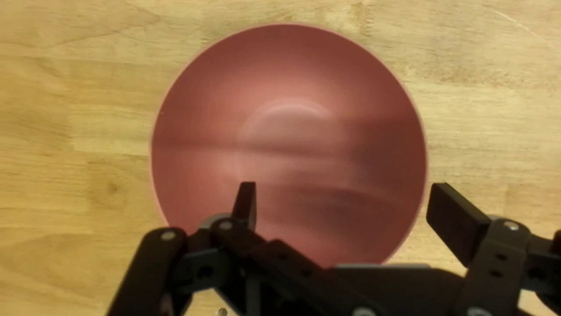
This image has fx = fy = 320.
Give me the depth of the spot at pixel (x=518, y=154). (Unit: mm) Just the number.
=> 266
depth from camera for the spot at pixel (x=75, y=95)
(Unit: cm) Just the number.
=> 27.3
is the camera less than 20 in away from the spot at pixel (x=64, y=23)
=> yes
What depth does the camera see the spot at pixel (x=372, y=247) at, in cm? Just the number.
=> 22.2
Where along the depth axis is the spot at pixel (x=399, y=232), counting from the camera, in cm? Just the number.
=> 20.8
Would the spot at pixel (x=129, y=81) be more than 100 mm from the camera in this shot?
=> yes
